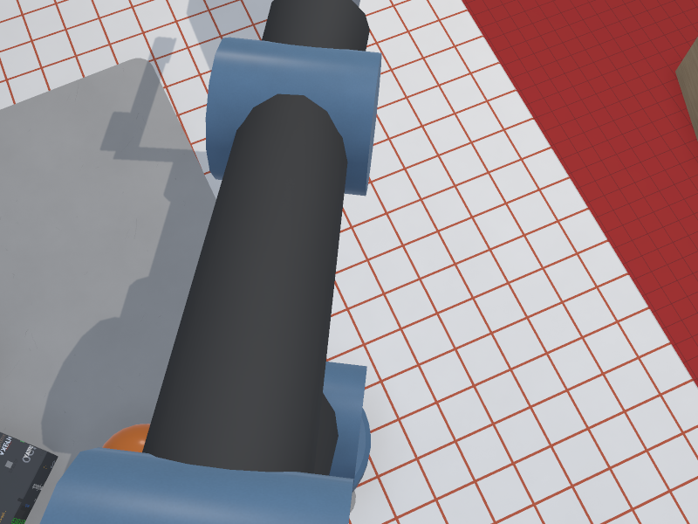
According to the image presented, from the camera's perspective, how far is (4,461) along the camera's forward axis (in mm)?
615

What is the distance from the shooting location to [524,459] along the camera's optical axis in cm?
64.7

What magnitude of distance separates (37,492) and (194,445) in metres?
0.424

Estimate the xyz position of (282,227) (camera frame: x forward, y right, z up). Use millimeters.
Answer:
(352, -29, 15)

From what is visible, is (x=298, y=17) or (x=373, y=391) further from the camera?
(x=373, y=391)

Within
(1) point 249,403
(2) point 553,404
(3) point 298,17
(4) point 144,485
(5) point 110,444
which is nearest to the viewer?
(4) point 144,485

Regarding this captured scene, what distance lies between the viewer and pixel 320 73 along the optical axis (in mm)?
435

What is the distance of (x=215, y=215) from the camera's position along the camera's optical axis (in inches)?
14.88

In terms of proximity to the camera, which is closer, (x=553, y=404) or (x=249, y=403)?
(x=249, y=403)

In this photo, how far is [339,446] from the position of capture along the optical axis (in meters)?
0.502

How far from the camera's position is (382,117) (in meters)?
0.764

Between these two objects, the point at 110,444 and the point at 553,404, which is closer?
the point at 110,444

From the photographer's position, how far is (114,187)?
733 mm

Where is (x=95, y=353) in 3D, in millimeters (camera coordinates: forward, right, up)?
(675, -212, -76)

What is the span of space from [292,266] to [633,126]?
1.662 meters

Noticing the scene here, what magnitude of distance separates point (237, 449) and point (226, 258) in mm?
97

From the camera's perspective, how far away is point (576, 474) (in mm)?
642

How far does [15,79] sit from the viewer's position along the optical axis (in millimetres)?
777

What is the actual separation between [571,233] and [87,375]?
0.434 m

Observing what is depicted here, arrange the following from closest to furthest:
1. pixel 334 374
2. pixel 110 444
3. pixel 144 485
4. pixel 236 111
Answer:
pixel 144 485
pixel 236 111
pixel 334 374
pixel 110 444

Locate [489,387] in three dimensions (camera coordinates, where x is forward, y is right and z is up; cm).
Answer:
(66.8, 11.6, -10.3)

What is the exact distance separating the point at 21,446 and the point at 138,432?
10.0 centimetres
